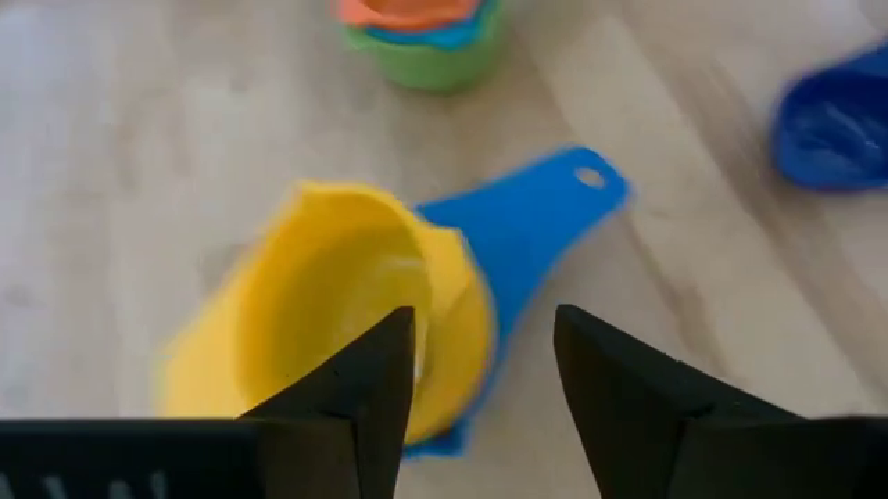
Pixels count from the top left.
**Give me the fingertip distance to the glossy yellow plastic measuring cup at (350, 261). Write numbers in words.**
six centimetres

